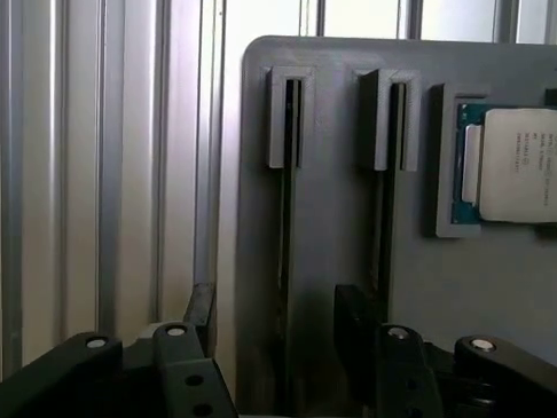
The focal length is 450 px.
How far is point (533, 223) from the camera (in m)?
0.169
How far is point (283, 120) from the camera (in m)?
0.155
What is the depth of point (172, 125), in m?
0.181
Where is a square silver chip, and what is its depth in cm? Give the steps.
Location: (532, 146)
Edge pixels: (527, 222), (534, 109)
Apparent size = √((534 − 527)² + (222 − 109)²) = 113 px
True size ≈ 4.2 cm
Distance from the camera = focal length × true size ÷ apparent size = 450 × 4.2 ÷ 113 = 16.7 cm
